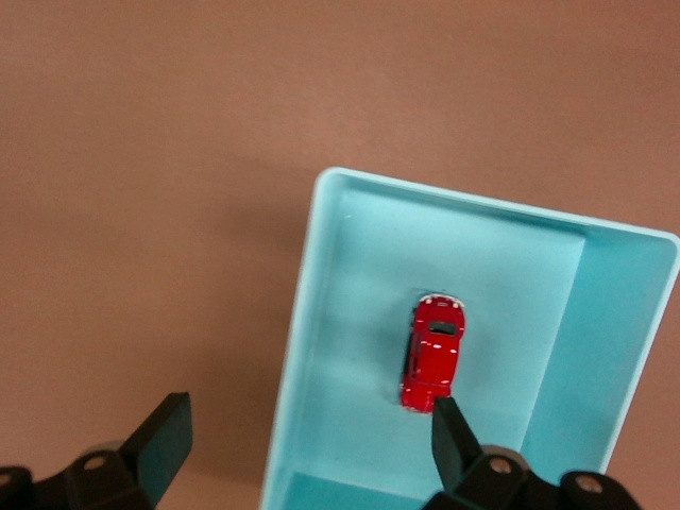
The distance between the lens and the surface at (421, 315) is 36.0 centimeters.
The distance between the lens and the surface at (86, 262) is 39.4 centimeters.
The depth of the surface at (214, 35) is 35.0 centimeters.
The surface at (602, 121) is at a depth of 34.3 centimeters.
